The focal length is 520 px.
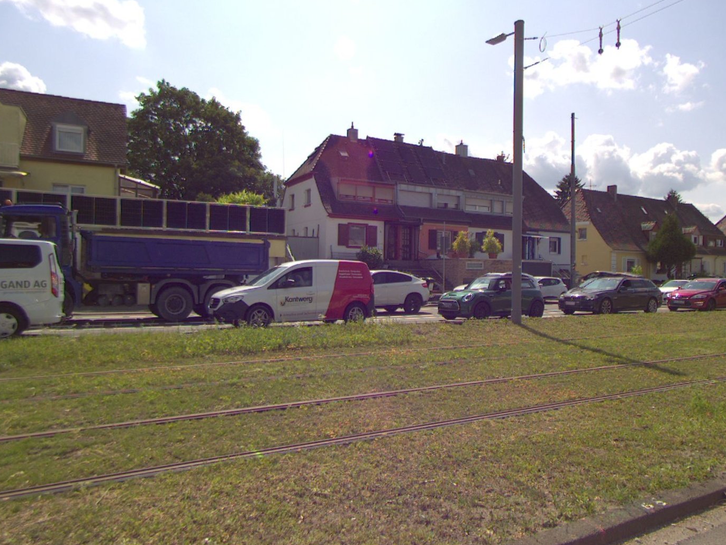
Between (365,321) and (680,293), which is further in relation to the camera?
(680,293)

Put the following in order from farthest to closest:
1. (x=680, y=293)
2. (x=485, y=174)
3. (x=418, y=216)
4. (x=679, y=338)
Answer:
(x=485, y=174) → (x=418, y=216) → (x=680, y=293) → (x=679, y=338)

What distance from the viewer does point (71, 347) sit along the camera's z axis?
8.98 meters

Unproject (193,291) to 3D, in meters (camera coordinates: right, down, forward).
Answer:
(-5.27, 0.55, 16.40)

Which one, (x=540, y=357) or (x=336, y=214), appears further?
(x=336, y=214)

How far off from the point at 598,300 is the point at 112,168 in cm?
2352

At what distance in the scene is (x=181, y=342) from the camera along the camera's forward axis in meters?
9.69

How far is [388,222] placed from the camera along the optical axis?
3593cm

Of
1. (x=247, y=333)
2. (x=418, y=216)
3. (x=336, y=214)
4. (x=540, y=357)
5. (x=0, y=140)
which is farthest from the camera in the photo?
(x=418, y=216)

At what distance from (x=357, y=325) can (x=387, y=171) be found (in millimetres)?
26587

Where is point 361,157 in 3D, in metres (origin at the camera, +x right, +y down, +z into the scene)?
(-0.10, -7.96, 37.58)

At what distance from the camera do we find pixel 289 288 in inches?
526

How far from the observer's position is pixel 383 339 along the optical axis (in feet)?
36.5

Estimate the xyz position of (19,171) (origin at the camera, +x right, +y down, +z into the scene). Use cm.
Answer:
(-1619, -457, 2511)

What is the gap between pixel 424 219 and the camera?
3674cm

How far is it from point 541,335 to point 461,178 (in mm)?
30425

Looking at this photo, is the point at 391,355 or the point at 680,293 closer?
the point at 391,355

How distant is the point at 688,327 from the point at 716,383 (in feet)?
27.3

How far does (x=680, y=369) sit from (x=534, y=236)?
3494 centimetres

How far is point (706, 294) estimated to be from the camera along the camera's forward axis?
2263 centimetres

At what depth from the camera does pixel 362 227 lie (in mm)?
34509

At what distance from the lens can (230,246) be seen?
16.9 metres

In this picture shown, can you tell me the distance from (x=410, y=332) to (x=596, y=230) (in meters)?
41.3
